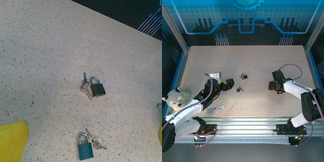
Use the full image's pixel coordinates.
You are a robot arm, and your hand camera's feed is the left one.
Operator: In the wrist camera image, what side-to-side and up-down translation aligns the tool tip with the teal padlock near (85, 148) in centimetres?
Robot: left by 1.3 centimeters, down by 13.4 centimeters
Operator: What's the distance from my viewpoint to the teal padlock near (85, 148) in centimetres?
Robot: about 22.5 centimeters
